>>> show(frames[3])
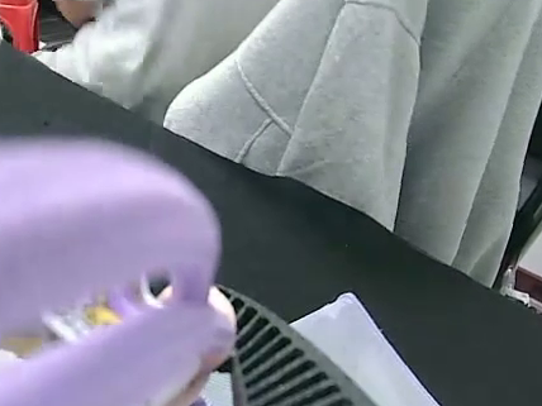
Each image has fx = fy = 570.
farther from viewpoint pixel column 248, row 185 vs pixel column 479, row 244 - pixel column 479, row 244
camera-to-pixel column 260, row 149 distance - 55 centimeters
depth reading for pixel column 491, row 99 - 53 centimeters
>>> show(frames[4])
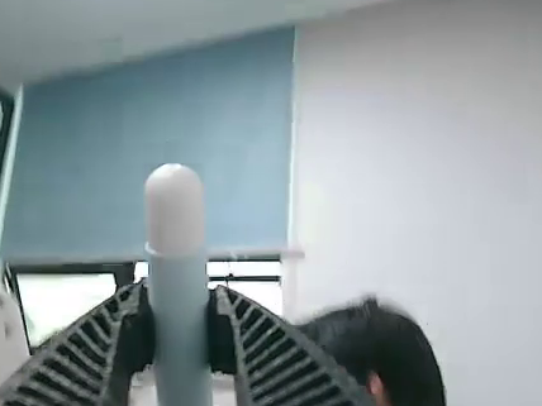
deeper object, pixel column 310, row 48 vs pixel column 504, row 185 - pixel column 310, row 48
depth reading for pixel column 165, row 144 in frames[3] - 52 centimeters
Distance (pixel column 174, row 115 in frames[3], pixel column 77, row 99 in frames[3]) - 10 centimeters
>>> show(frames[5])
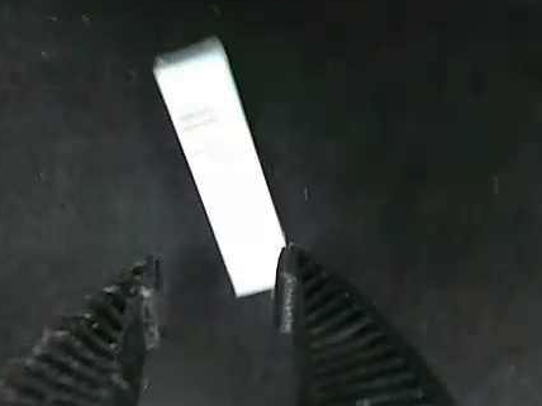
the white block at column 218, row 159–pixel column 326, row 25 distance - 4 centimeters
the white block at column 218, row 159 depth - 14 centimeters
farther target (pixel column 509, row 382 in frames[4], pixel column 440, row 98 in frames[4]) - pixel column 440, row 98 in frames[4]
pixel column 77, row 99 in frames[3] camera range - 55 centimeters
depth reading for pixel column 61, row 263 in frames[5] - 15 centimeters
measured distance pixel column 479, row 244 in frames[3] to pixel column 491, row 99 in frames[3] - 16 centimeters
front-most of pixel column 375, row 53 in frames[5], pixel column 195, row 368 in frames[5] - pixel column 375, row 53 in frames[5]
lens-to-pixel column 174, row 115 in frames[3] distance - 59 centimeters
